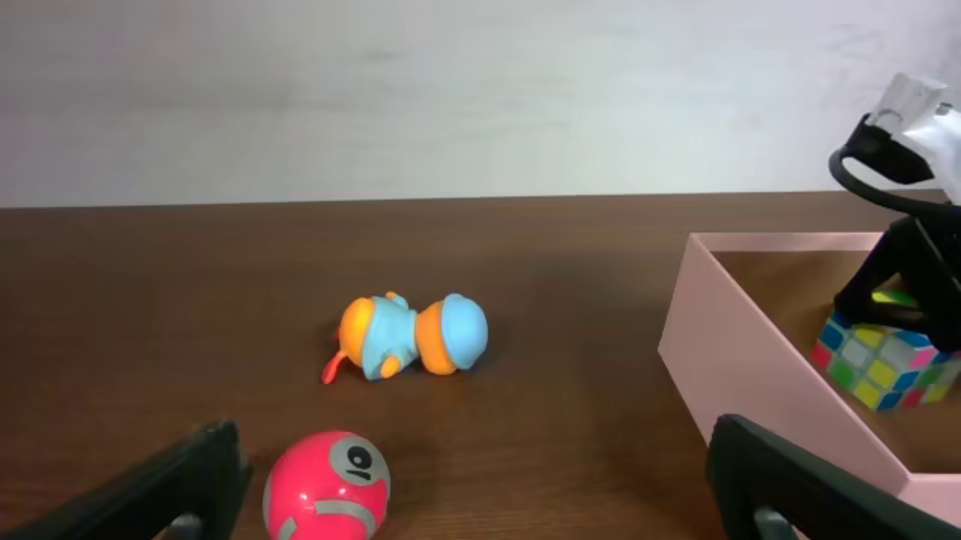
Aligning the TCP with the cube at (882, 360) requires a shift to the right.
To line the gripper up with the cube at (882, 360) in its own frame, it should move 256 millimetres to the right and 115 millimetres down.
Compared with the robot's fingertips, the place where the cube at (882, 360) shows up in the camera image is higher.
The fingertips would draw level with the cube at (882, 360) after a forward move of 182 millimetres.
